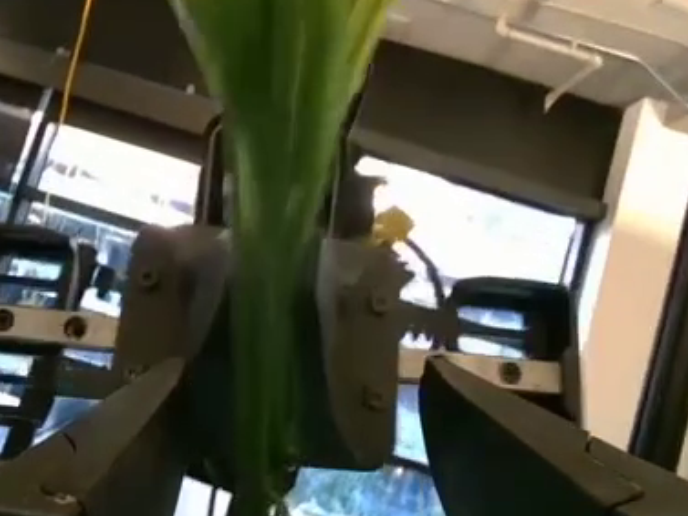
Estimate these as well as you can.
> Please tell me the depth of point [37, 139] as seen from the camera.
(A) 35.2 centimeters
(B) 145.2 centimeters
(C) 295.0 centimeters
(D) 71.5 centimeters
(C)
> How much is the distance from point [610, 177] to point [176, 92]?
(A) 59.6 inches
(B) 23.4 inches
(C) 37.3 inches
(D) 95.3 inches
(D)
